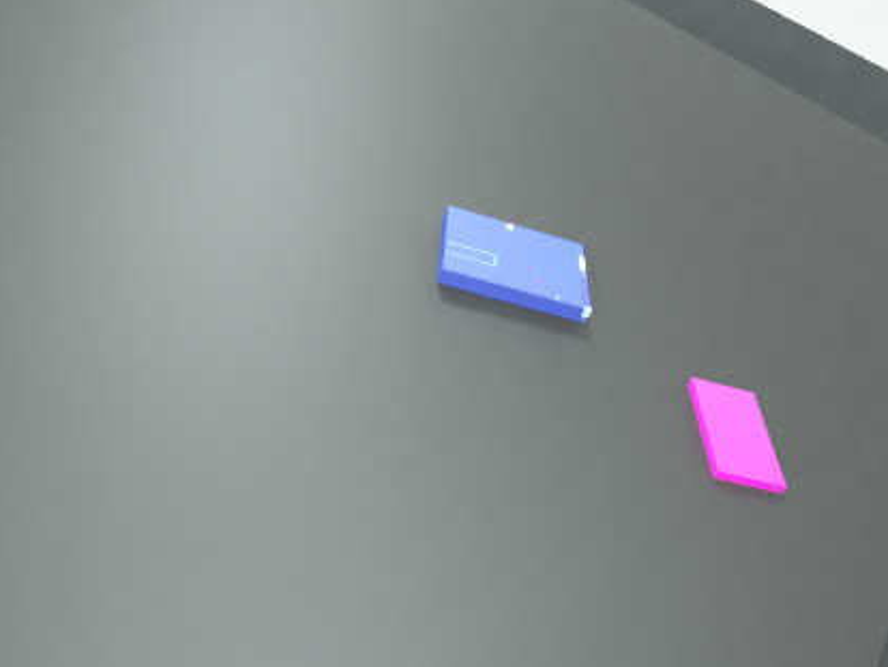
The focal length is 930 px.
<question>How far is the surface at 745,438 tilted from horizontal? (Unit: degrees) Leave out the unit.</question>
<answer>0</answer>
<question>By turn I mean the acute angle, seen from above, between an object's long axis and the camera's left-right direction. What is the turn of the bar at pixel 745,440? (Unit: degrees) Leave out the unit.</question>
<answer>89</answer>
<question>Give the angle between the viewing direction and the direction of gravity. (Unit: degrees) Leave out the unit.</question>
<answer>53</answer>
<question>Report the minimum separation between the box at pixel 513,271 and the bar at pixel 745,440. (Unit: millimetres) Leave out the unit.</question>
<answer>59</answer>
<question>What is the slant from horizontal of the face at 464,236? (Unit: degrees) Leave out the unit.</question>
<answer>0</answer>
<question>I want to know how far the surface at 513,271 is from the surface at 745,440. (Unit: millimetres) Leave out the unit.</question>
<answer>139</answer>
